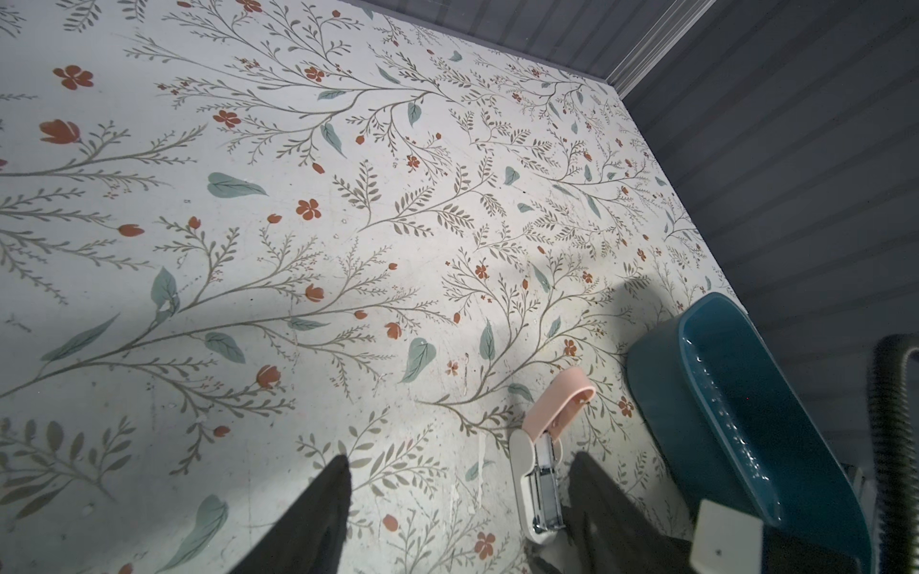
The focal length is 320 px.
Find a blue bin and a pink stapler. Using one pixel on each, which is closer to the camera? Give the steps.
Blue bin: pixel (690, 401), depth ~ 25.7 cm
Pink stapler: pixel (534, 441), depth ~ 21.4 cm
Comparison: 21.4 < 25.7
Closer to the camera: pink stapler
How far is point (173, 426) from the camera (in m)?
0.154
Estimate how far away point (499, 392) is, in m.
0.245
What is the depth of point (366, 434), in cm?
19.1
